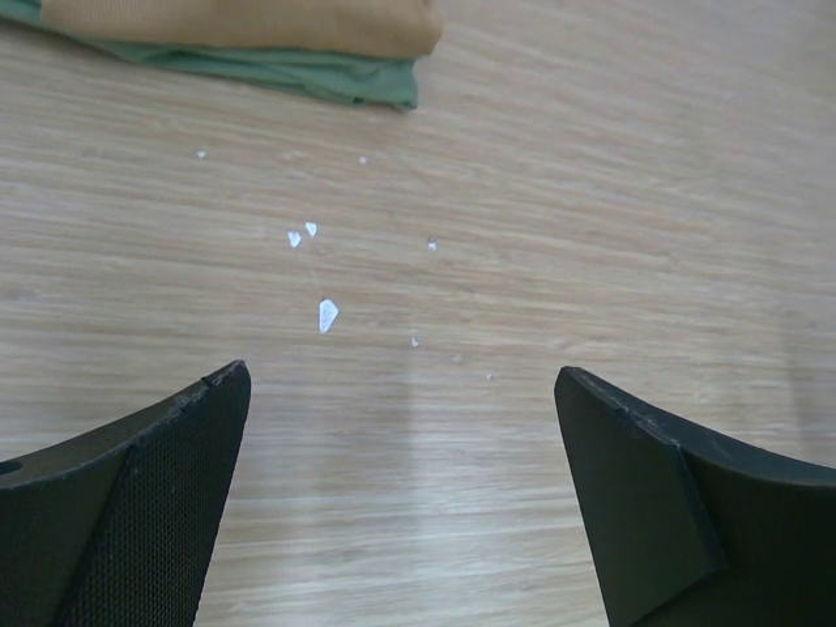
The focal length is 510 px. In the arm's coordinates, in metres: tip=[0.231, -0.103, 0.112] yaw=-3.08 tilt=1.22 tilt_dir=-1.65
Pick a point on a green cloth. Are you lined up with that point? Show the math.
Green cloth: at (346, 79)
Going straight down, the gripper lands at: (333, 419)
Gap right in the picture: about -0.007 m (measured in the arm's xy plane; from this camera angle, the point appears right of the landing spot)
Gap up in the picture: about 0.170 m
Picture right, in the arm's axes = (cos(yaw), sin(yaw)) = (cos(-3.08), sin(-3.08)) = (-0.998, -0.062)
Picture up, in the arm's axes = (-sin(yaw), cos(yaw)) = (0.062, -0.998)
Move = gap right * picture right + gap up * picture up = -0.007 * (-0.998, -0.062) + 0.170 * (0.062, -0.998) = (0.018, -0.169) m
Goal = tip + move = (0.231, -0.103) + (0.018, -0.169) = (0.249, -0.272) m
Length of the move = sqrt(0.018^2 + (-0.169)^2) = 0.170 m
Lined up (within 0.02 m)? 0.170 >= 0.02, so no
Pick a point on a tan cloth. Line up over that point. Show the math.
Tan cloth: at (393, 29)
Going straight down, the gripper lands at: (333, 419)
Gap right in the picture: about 0.008 m
Gap up in the picture: about 0.174 m
Picture right, in the arm's axes = (cos(yaw), sin(yaw)) = (cos(-3.08), sin(-3.08)) = (-0.998, -0.062)
Picture up, in the arm's axes = (-sin(yaw), cos(yaw)) = (0.062, -0.998)
Move = gap right * picture right + gap up * picture up = 0.008 * (-0.998, -0.062) + 0.174 * (0.062, -0.998) = (0.003, -0.174) m
Goal = tip + move = (0.231, -0.103) + (0.003, -0.174) = (0.234, -0.277) m
Length of the move = sqrt(0.003^2 + (-0.174)^2) = 0.174 m
Lined up before the move (within 0.02 m)? 0.174 >= 0.02, so no
